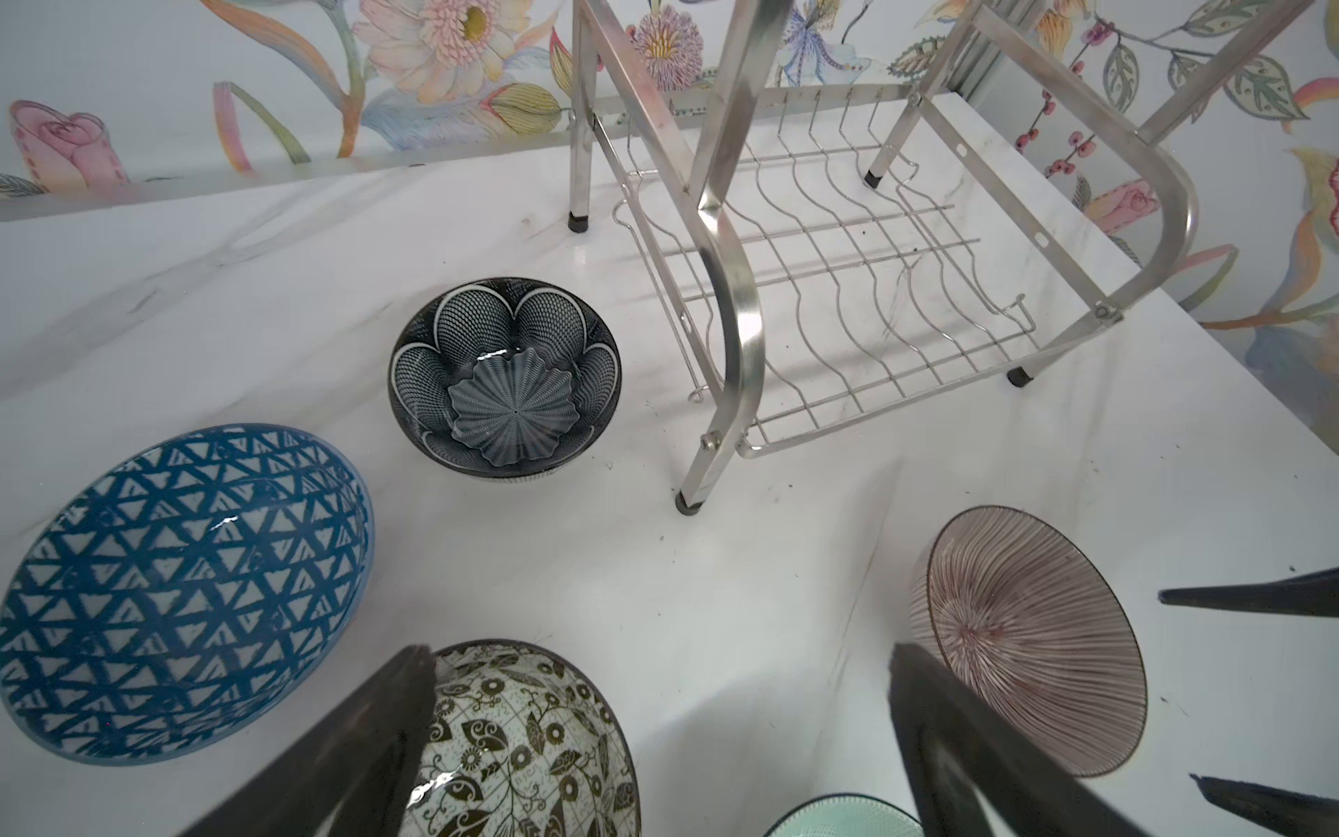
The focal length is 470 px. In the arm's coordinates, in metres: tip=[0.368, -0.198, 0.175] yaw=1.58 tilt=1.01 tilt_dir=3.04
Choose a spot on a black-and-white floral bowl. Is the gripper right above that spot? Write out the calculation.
Black-and-white floral bowl: at (522, 740)
Spot straight below the gripper: (603, 694)
Offset right in the picture ≈ -0.036 m
Offset up in the picture ≈ -0.017 m
Picture right, in the arm's axes = (cos(yaw), sin(yaw)) = (cos(1.58), sin(1.58)) = (-0.009, 1.000)
Picture up, in the arm's axes = (-sin(yaw), cos(yaw)) = (-1.000, -0.009)
Move = offset right × picture right + offset up × picture up = -0.036 × (-0.009, 1.000) + (-0.017) × (-1.000, -0.009) = (0.017, -0.036) m
Target = tip + move = (0.368, -0.198) + (0.017, -0.036) = (0.385, -0.234) m
Length of the move = √(0.017² + (-0.036)²) = 0.040 m
Lined up (within 0.02 m)? 0.040 ≥ 0.02, so no
